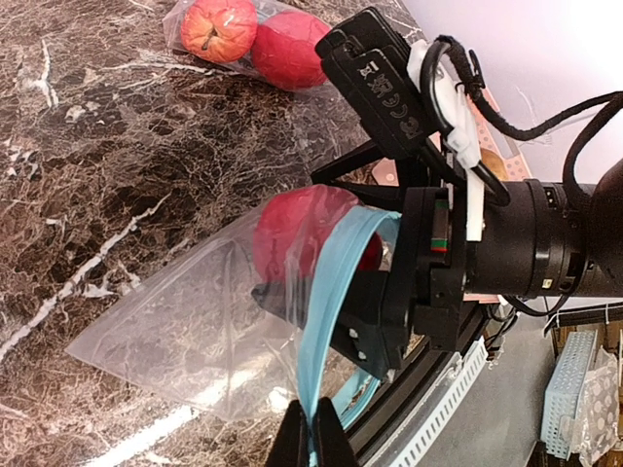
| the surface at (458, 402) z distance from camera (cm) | 37 |
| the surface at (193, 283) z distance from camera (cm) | 22 |
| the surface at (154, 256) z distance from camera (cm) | 21 |
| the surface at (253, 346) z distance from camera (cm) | 23 |
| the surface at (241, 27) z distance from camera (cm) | 23 |
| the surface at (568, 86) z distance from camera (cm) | 44 |
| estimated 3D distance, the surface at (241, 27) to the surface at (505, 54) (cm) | 56 |
